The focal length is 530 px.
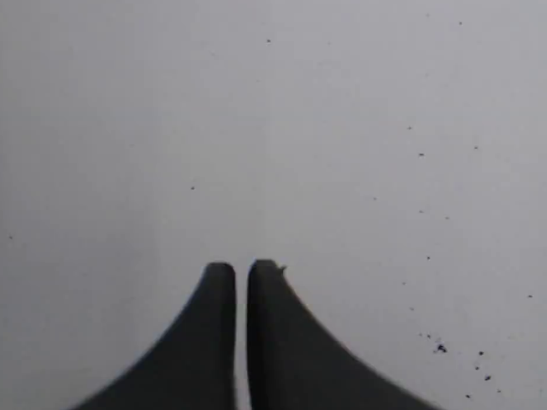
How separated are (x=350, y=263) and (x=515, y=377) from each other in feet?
0.242

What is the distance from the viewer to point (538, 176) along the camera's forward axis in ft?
0.636

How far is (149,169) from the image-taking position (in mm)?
185

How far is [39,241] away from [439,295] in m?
0.146

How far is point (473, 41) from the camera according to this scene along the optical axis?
18.4cm

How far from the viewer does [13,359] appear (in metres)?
0.193

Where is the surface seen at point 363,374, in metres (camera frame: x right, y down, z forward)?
(0.012, 0.023, 0.074)

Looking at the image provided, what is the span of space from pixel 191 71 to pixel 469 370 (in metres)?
0.148

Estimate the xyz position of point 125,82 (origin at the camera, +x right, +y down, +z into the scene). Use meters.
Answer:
(-0.051, -0.043, 0.179)

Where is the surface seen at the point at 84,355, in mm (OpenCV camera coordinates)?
(-70, 55, 195)

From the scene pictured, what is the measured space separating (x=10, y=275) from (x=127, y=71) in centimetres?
8.6

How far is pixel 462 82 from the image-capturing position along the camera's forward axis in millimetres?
187

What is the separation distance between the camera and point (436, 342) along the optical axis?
0.202 metres

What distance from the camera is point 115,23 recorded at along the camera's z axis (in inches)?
6.92

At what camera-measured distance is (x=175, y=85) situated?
7.11 inches

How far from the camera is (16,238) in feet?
0.611

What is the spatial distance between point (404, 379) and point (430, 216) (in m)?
0.061
